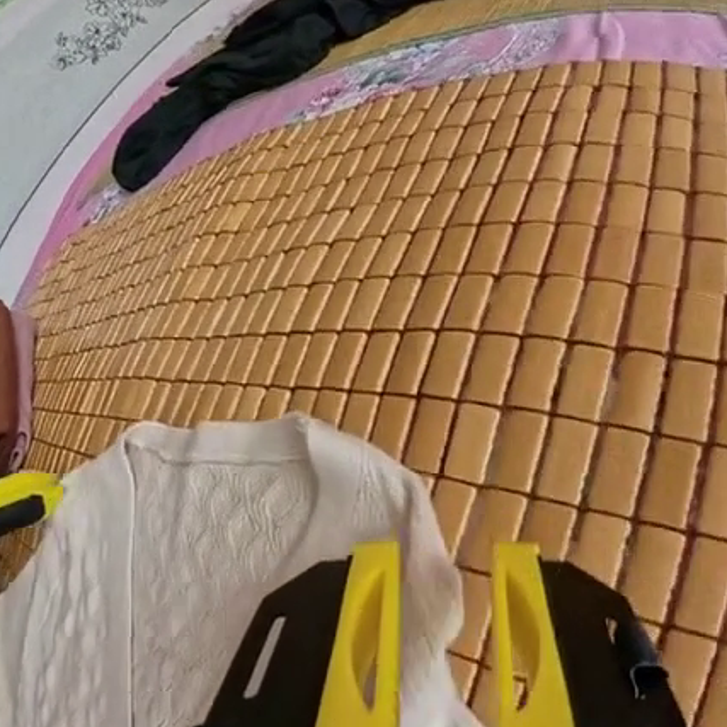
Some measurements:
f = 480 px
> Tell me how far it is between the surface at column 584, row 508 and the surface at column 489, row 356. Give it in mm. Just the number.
92
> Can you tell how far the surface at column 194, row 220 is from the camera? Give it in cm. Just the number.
52.4
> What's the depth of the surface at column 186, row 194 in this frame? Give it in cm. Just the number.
59.4
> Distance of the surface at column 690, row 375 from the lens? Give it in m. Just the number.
0.181
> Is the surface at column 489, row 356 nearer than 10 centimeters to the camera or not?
No.
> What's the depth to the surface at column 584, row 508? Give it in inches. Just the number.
7.0
